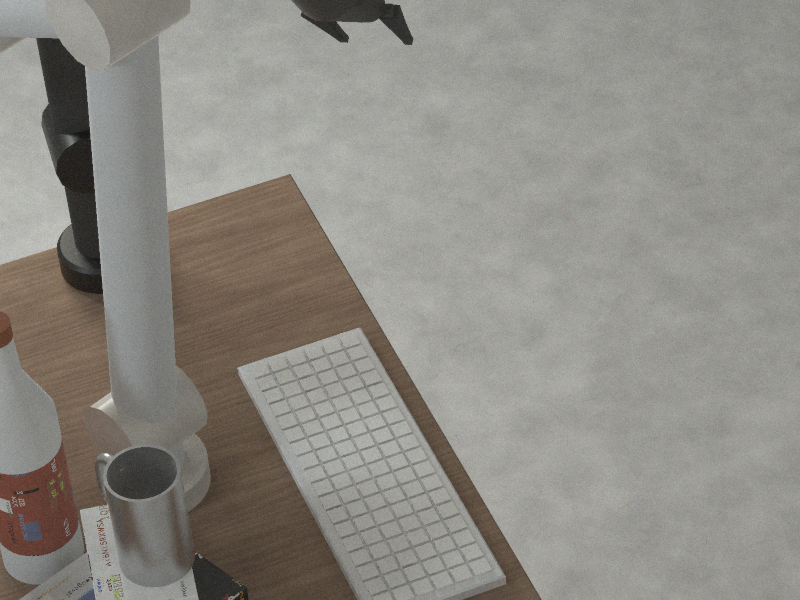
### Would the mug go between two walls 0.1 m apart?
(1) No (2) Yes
(2)

